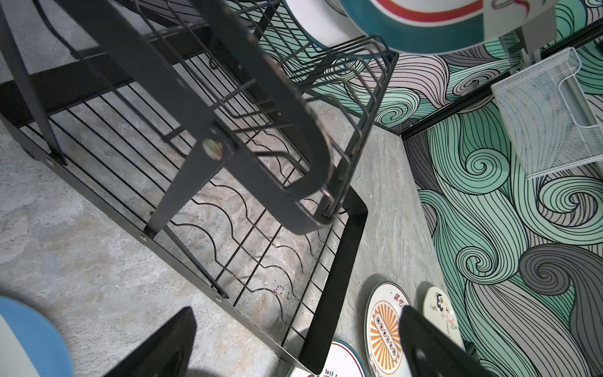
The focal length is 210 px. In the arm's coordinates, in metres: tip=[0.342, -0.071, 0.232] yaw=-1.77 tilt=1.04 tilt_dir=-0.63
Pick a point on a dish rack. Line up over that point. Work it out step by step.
Dish rack: at (202, 112)
Where the gripper would land: (193, 302)
Error right in the picture ≈ -0.057 m (measured in the arm's xy plane; from this camera angle, the point appears right of the landing spot)
Error up in the picture ≈ 0.058 m
Picture right, in the arm's axes = (cos(yaw), sin(yaw)) = (cos(-1.77), sin(-1.77)) = (-0.198, -0.980)
Picture up, in the arm's axes = (-sin(yaw), cos(yaw)) = (0.980, -0.198)
Move = error right * picture right + error up * picture up = -0.057 * (-0.198, -0.980) + 0.058 * (0.980, -0.198) = (0.068, 0.044) m
New position = tip + move = (0.342, -0.071) + (0.068, 0.044) = (0.410, -0.027) m
Length of the move = sqrt(0.068^2 + 0.044^2) = 0.081 m
Already lined up (within 0.02 m)? 0.081 >= 0.02, so no
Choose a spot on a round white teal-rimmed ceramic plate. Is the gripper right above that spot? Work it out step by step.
Round white teal-rimmed ceramic plate: at (344, 365)
Where the gripper would land: (193, 302)
Error right in the picture ≈ 0.249 m
Error up in the picture ≈ -0.092 m
Picture right, in the arm's axes = (cos(yaw), sin(yaw)) = (cos(-1.77), sin(-1.77)) = (-0.198, -0.980)
Picture up, in the arm's axes = (-sin(yaw), cos(yaw)) = (0.980, -0.198)
Move = error right * picture right + error up * picture up = 0.249 * (-0.198, -0.980) + (-0.092) * (0.980, -0.198) = (-0.139, -0.226) m
New position = tip + move = (0.342, -0.071) + (-0.139, -0.226) = (0.203, -0.297) m
Length of the move = sqrt((-0.139)^2 + (-0.226)^2) = 0.265 m
Lined up (within 0.02 m)? 0.265 >= 0.02, so no
